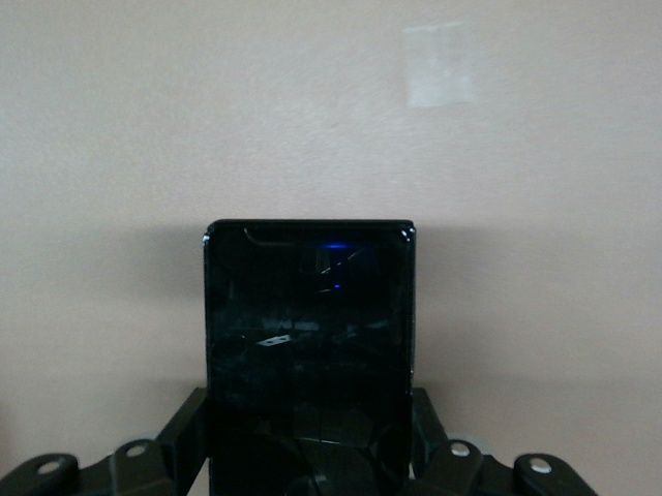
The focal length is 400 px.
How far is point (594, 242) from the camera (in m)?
0.158
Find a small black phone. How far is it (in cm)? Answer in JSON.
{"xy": [308, 299], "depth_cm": 12.8}
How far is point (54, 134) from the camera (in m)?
0.156
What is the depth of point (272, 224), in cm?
12.8
